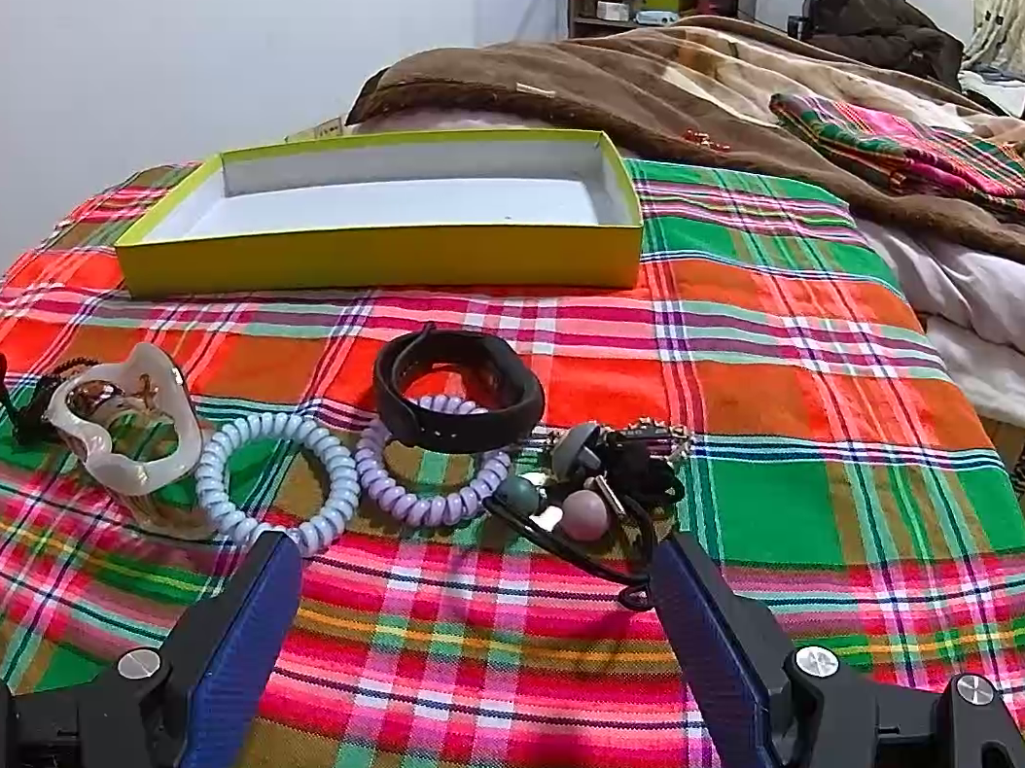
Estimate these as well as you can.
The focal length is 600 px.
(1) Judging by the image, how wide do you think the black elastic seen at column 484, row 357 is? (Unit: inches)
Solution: Roughly 2.2 in.
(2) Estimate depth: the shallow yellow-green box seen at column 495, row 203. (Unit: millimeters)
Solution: Roughly 353 mm.
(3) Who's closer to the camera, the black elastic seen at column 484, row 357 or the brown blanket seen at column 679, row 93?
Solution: The black elastic.
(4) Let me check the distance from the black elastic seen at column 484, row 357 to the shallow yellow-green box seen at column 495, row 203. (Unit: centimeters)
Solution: Roughly 16.6 cm.
